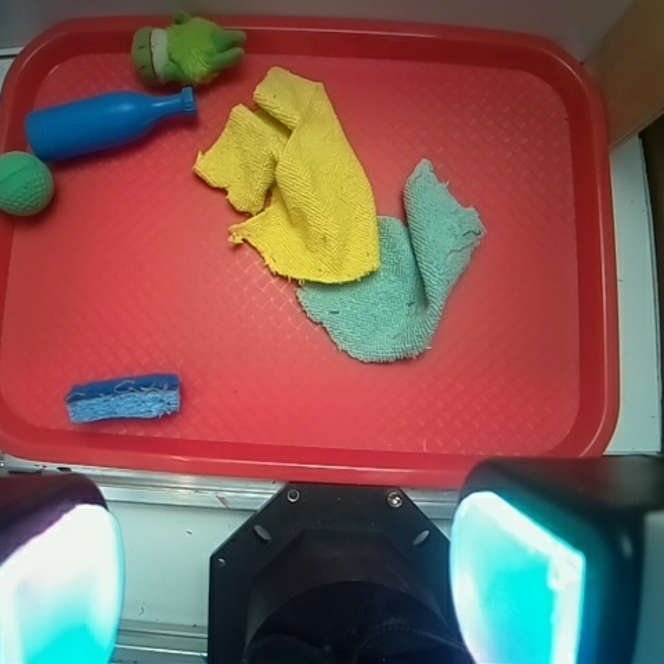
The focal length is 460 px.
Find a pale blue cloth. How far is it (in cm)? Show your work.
Pixel: (403, 284)
Endpoints: (338, 344), (467, 209)
Span in the image = √((467 - 338)² + (344 - 209)²) = 187 px
Physical span ≈ 12.3 cm
Distance from the camera = focal length · physical span / span in the image = 460 · 12.3 / 187 = 30.3 cm
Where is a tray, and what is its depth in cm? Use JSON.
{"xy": [125, 305], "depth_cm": 30.5}
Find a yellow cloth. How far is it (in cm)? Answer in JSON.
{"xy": [306, 173], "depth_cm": 27.9}
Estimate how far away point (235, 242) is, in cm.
30.1
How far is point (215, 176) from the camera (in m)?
0.301
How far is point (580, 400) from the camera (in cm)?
29.1
